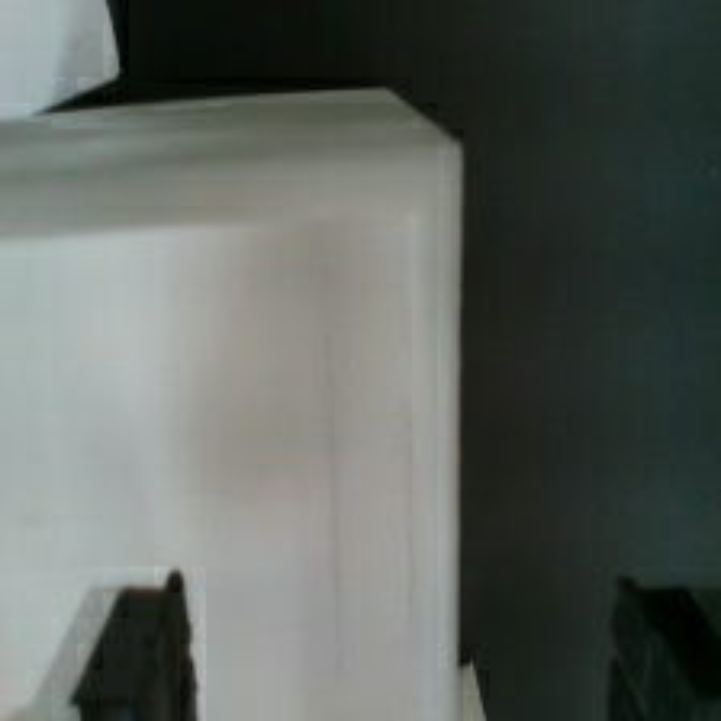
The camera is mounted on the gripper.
Input: From this vantage point, how far off is point (x=37, y=458)?
Output: Close to 192 mm.
Input: What's the camera's distance to the housing at (x=226, y=387)?
Output: Somewhere near 191 mm.
Input: Let me know the depth of the dark table at (x=597, y=323).
Output: I'd estimate 195 mm.
